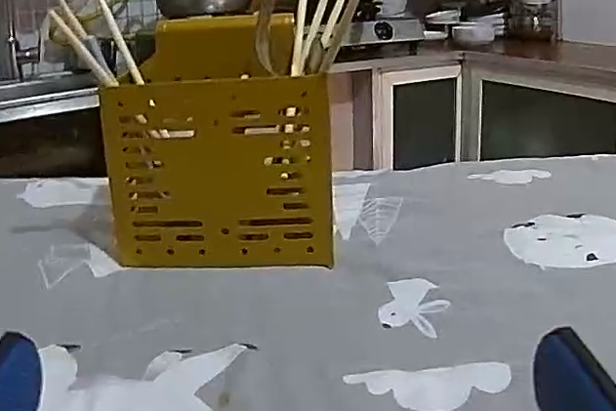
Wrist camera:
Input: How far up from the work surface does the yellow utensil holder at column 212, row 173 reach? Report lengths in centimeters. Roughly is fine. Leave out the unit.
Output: 12
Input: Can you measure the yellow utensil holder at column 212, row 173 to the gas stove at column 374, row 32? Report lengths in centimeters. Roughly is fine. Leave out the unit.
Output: 125
